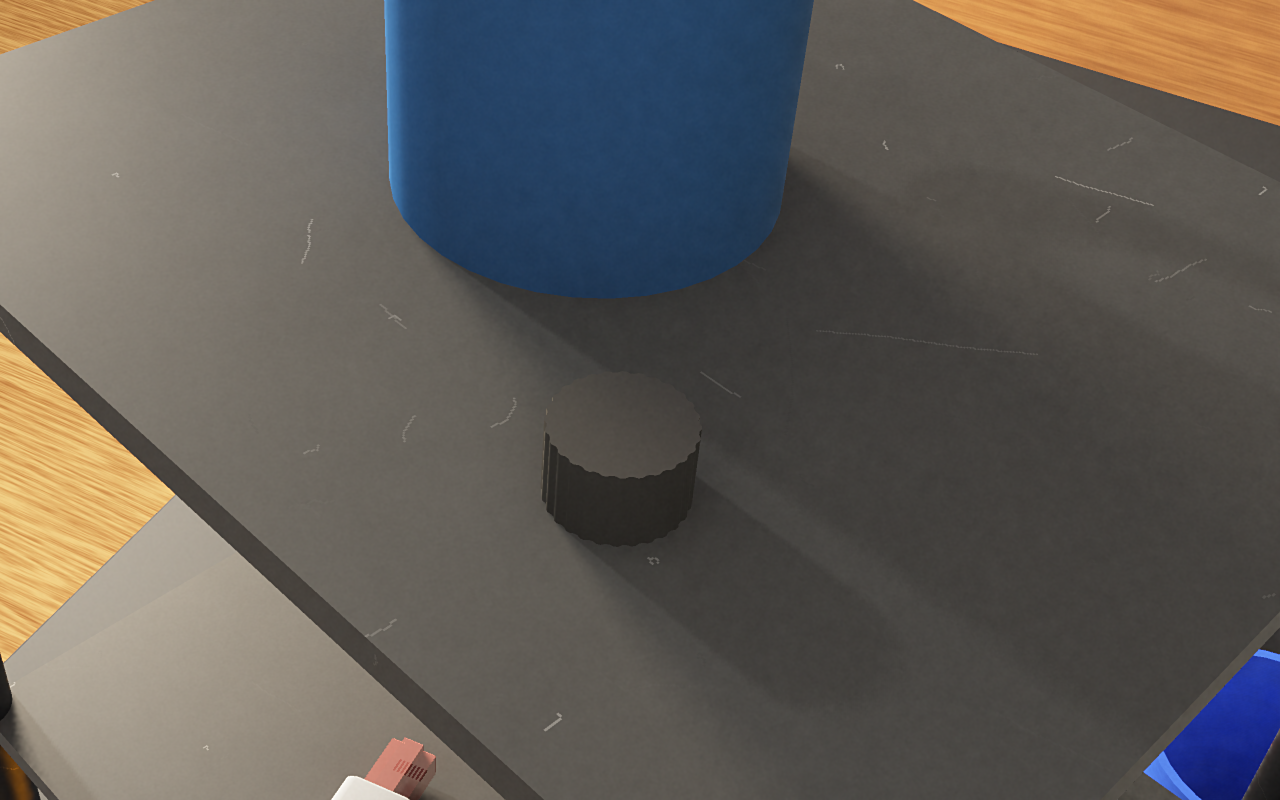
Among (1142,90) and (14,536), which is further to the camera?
(14,536)

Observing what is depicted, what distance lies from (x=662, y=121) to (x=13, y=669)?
0.464m

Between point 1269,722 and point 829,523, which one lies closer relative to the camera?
point 829,523

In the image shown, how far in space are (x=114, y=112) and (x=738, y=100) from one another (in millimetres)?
121

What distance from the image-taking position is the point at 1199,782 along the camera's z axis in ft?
1.886

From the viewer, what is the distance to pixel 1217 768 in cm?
57.0

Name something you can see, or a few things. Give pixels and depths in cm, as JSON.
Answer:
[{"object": "cap", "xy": [619, 458], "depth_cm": 23.2}]

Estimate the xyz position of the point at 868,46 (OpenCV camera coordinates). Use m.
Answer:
(0.047, -0.073, 0.348)

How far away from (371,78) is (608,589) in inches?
5.36

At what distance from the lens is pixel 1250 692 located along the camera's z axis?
54.9cm

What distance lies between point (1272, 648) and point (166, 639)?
1.504 feet

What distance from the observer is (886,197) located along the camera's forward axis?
30.8cm

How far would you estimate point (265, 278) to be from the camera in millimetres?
277

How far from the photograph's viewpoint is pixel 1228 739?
0.562 metres

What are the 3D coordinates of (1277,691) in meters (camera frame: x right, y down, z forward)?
(0.206, 0.094, 0.545)

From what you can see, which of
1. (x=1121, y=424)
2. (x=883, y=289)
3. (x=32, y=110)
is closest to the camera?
(x=1121, y=424)

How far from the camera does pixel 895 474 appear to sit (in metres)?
0.253

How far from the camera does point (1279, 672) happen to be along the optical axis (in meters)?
0.541
